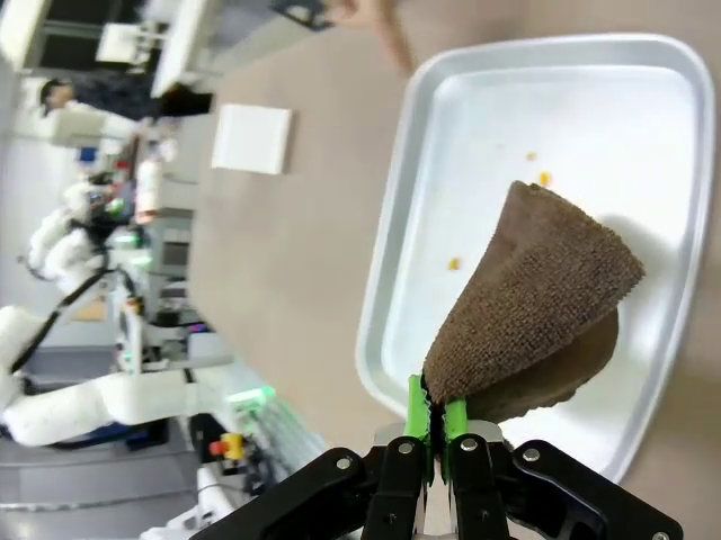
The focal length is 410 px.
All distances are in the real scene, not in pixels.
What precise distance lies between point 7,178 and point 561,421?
598.5 centimetres

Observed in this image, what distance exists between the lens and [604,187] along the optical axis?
10.27 inches

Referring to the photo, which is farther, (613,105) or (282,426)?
(282,426)

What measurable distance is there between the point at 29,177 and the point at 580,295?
597.2 centimetres

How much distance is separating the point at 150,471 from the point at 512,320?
4.11 m

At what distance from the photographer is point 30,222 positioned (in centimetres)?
415.9

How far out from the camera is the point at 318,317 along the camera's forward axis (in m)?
0.55

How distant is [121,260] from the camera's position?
2001mm

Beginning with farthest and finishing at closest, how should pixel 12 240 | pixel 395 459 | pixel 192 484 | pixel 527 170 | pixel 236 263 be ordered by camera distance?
pixel 12 240 → pixel 192 484 → pixel 236 263 → pixel 527 170 → pixel 395 459

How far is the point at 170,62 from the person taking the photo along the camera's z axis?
1.54 meters

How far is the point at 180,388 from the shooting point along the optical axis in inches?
33.69

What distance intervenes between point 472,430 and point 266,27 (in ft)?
10.40

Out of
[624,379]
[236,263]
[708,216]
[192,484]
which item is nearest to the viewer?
[708,216]

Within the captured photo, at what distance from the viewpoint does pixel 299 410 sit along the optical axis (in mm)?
582

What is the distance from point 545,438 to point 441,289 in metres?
0.17

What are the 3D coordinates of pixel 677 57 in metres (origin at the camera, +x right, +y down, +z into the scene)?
(0.228, -0.158, 0.192)

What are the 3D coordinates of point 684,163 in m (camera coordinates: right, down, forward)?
(0.226, -0.081, 0.209)

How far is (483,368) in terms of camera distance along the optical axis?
0.387 feet

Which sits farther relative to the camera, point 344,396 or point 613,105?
point 344,396

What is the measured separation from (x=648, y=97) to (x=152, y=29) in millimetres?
5026

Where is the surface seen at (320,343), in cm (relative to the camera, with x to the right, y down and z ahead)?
(-4.5, 8.2, 54.0)

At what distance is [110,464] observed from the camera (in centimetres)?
314.2

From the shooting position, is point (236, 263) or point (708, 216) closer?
point (708, 216)
